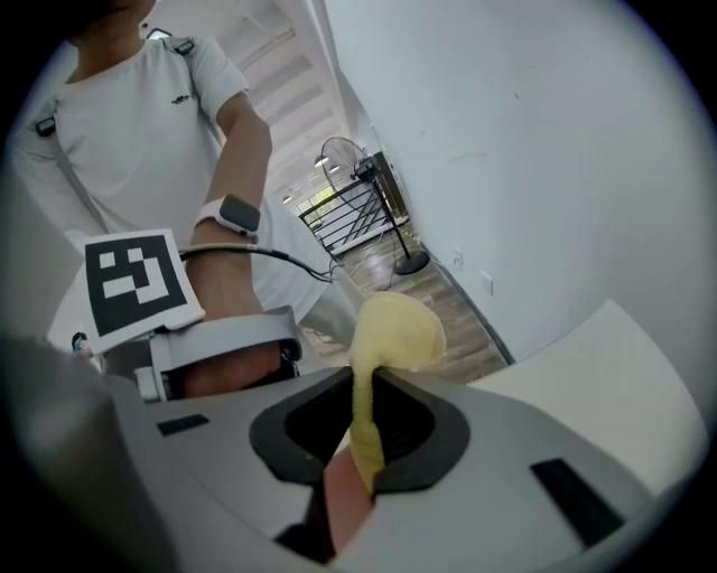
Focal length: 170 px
At what distance from the camera does the spot at pixel x=459, y=301 appear?
Answer: around 112.6 cm
I'd like to know how much farther the spot at pixel x=427, y=209 is than the spot at pixel x=490, y=312 from where the camera is.
Answer: around 47.9 cm
Which is closer to the camera if you compare the spot at pixel x=512, y=221 and the spot at pixel x=447, y=323?
Answer: the spot at pixel x=512, y=221
Which is nearer in depth, the yellow cloth at x=392, y=335 or the spot at pixel x=290, y=184?
Answer: the yellow cloth at x=392, y=335
Between the spot at pixel x=490, y=312 and the yellow cloth at x=392, y=335, how far is it?
Answer: around 98.1 cm
Report the depth value at the spot at pixel x=454, y=194.
Answer: around 69.3 cm
